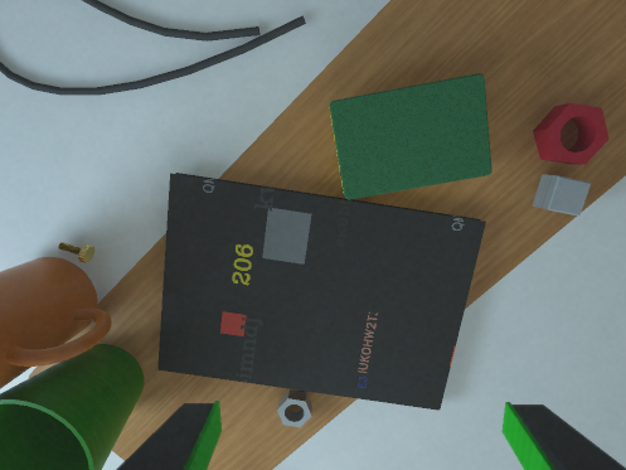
**Question:** Guess how far the cup at (38, 449) is from the lens.
**Answer:** Close to 0.305 metres.

**Question:** how far between the mug at (3, 332) and the nut at (295, 416)
**Answer:** Looks like 0.221 metres.

**Question:** Find which of the mug at (3, 332) and the book at (313, 291) lies farther from the camera.
**Answer:** That's the book.

**Question:** distance from camera to the bolt at (83, 251)?
**Answer:** About 0.320 metres from the camera.

**Question:** Which is farther from the spot the photo was taken from, the cube at (561, 194) or the nut at (295, 416)?
**Answer:** The nut is the farther one.

**Question:** what is distance of the sponge at (412, 136) to the camera
**Answer:** That's 0.274 metres.

**Question:** How far is the point at (207, 209) from the sponge at (412, 136)?
**Answer:** That's roughly 0.158 metres.

